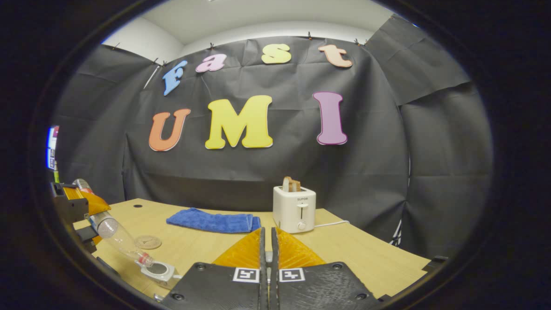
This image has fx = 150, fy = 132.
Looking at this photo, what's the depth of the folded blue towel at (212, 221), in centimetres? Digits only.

51.1

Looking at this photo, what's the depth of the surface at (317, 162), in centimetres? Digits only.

71.6

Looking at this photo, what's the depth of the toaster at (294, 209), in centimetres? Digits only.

45.7

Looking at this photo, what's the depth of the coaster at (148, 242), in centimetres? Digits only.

26.1

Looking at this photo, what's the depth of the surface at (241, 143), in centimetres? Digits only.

75.2

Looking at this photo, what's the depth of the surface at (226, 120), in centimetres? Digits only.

77.1

